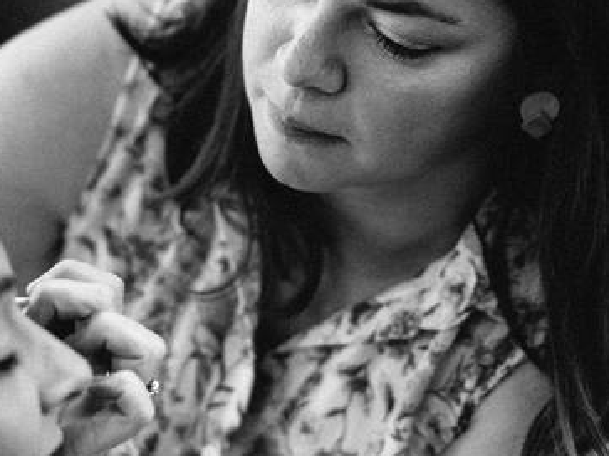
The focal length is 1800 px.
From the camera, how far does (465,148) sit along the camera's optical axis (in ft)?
4.51

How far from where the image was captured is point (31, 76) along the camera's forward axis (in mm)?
1483

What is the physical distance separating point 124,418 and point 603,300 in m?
0.41

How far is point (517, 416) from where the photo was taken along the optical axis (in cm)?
139

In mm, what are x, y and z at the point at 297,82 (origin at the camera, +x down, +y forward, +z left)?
(-99, 1233, 5)

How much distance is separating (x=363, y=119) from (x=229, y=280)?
10.8 inches

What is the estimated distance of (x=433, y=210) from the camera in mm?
1457

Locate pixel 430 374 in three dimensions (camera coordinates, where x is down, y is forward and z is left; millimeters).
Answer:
(117, 1438, -100)

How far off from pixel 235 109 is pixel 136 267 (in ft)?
0.58

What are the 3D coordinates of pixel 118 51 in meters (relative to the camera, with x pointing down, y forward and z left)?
(-0.15, 1.51, 0.16)

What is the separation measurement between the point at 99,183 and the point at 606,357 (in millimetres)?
442

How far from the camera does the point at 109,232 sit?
1.50 m

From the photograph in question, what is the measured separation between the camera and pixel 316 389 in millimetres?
1479

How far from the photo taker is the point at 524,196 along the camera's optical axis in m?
1.43

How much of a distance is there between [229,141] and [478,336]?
252 millimetres

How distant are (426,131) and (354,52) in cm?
8

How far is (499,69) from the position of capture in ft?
4.26

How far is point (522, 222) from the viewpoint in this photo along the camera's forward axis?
1.43 meters
